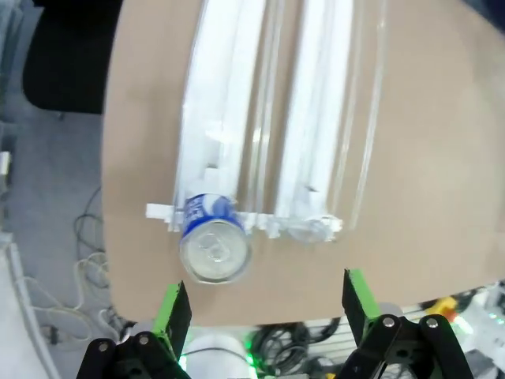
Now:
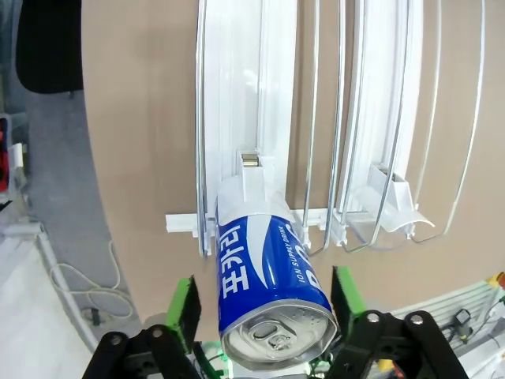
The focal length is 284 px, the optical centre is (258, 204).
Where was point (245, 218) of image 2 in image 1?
[204, 194]
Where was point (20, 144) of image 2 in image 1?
[7, 153]
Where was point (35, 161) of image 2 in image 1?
[18, 172]
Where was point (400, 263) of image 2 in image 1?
[328, 269]
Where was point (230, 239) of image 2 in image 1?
[193, 205]
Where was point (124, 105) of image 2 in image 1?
[131, 122]
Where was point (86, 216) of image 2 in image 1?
[57, 234]
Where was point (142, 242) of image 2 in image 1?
[126, 225]
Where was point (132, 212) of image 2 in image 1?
[123, 200]
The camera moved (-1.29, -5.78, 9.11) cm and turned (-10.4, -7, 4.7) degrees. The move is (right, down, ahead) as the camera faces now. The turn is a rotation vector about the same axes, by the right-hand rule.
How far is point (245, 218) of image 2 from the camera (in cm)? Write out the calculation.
Same point in image 1: (204, 194)
Lens distortion: small
Without the rotation = (204, 194) rotated by (10.4, 7, -4.7) degrees = (236, 145)
Parallax in y = 145 - 218 = -73 px
Pixels from centre = 145 - 204 = -59 px
Depth = (focal length * move down - pixels from centre * move ahead) / parallax = (284 * (-5.78) - (-59) * 9.11) / (-73) = (-1641.52 - (-537.49)) / (-73) = -1104.03 / (-73) = 15.1 cm
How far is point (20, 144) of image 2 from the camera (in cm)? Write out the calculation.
Same point in image 1: (7, 153)
Lens distortion: too large to triangulate
Estimated depth: about 89.5 cm
